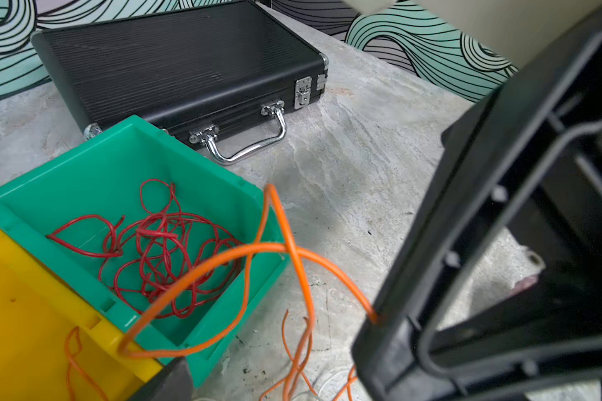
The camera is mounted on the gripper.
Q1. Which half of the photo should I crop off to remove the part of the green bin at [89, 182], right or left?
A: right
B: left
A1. B

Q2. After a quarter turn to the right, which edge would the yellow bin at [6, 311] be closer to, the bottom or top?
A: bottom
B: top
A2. B

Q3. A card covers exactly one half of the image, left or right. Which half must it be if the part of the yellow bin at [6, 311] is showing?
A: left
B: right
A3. B

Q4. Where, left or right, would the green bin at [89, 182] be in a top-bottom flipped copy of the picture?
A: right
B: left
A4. B

